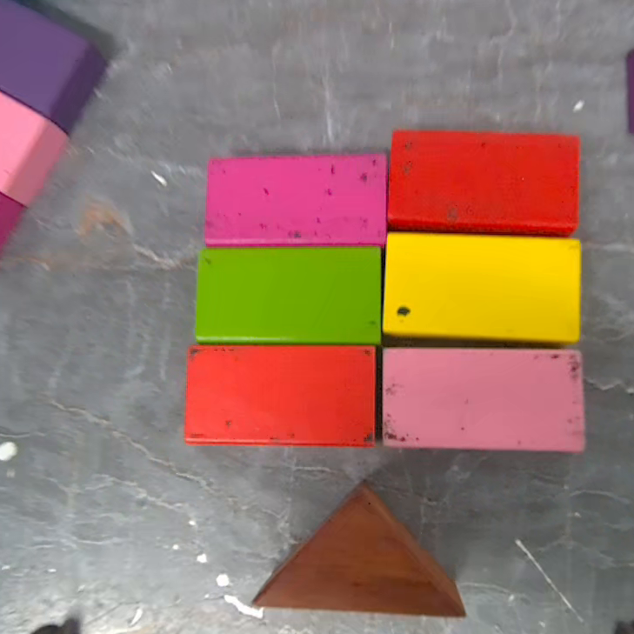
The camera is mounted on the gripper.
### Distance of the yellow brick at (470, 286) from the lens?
Roughly 7.2 inches from the viewpoint.

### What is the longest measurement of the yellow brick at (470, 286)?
About 2.3 inches, I think.

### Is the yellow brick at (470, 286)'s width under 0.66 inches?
No.

